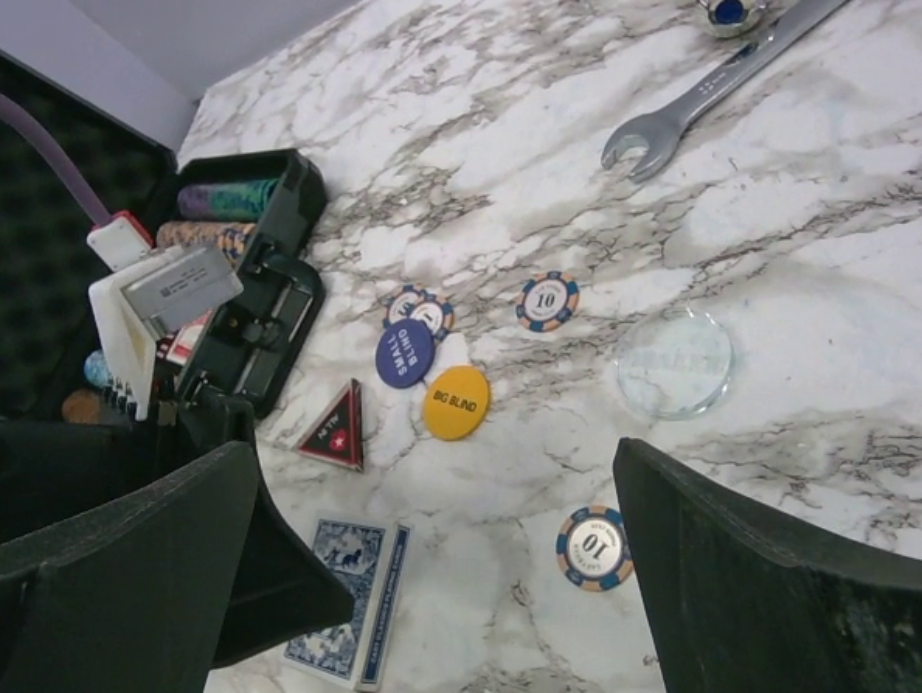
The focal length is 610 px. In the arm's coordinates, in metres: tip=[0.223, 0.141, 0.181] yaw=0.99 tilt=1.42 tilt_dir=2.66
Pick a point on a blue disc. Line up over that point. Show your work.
Blue disc: pixel (404, 353)
Where the gripper would land: (656, 575)
Offset right in the picture ≈ -0.140 m
Offset up in the picture ≈ 0.159 m
Picture right, in the arm's axes = (cos(yaw), sin(yaw)) = (cos(0.99), sin(0.99)) = (0.549, 0.836)
Picture up, in the arm's axes = (-sin(yaw), cos(yaw)) = (-0.836, 0.549)
Move = offset right × picture right + offset up × picture up = -0.140 × (0.549, 0.836) + 0.159 × (-0.836, 0.549) = (-0.210, -0.030) m
Target = tip + move = (0.223, 0.141) + (-0.210, -0.030) = (0.013, 0.111) m
Distance to move = √((-0.210)² + (-0.030)²) = 0.212 m
Lined up before the move (within 0.02 m)? 0.212 ≥ 0.02, so no
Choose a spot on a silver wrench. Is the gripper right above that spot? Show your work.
Silver wrench: pixel (657, 131)
Where the gripper would land: (656, 575)
Offset right in the picture ≈ 0.047 m
Offset up in the picture ≈ 0.249 m
Picture right, in the arm's axes = (cos(yaw), sin(yaw)) = (cos(0.99), sin(0.99)) = (0.549, 0.836)
Picture up, in the arm's axes = (-sin(yaw), cos(yaw)) = (-0.836, 0.549)
Move = offset right × picture right + offset up × picture up = 0.047 × (0.549, 0.836) + 0.249 × (-0.836, 0.549) = (-0.182, 0.176) m
Target = tip + move = (0.223, 0.141) + (-0.182, 0.176) = (0.041, 0.317) m
Distance to move = √((-0.182)² + 0.176²) = 0.253 m
Lined up (within 0.02 m)? 0.253 ≥ 0.02, so no
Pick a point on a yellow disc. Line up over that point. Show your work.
Yellow disc: pixel (457, 403)
Where the gripper would land: (656, 575)
Offset right in the picture ≈ -0.102 m
Offset up in the picture ≈ 0.114 m
Picture right, in the arm's axes = (cos(yaw), sin(yaw)) = (cos(0.99), sin(0.99)) = (0.549, 0.836)
Picture up, in the arm's axes = (-sin(yaw), cos(yaw)) = (-0.836, 0.549)
Move = offset right × picture right + offset up × picture up = -0.102 × (0.549, 0.836) + 0.114 × (-0.836, 0.549) = (-0.151, -0.023) m
Target = tip + move = (0.223, 0.141) + (-0.151, -0.023) = (0.072, 0.118) m
Distance to move = √((-0.151)² + (-0.023)²) = 0.153 m
Lined up before the move (within 0.02 m)? 0.153 ≥ 0.02, so no
